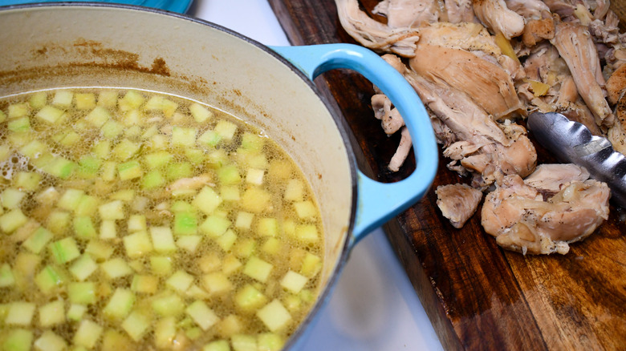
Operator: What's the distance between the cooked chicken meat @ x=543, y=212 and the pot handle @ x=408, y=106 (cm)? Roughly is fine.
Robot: 16 cm.
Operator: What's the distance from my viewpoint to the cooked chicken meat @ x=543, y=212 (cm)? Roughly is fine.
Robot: 53 cm.
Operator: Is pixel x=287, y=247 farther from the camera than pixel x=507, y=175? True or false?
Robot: False.
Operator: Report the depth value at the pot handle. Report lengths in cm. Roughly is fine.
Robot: 43 cm.
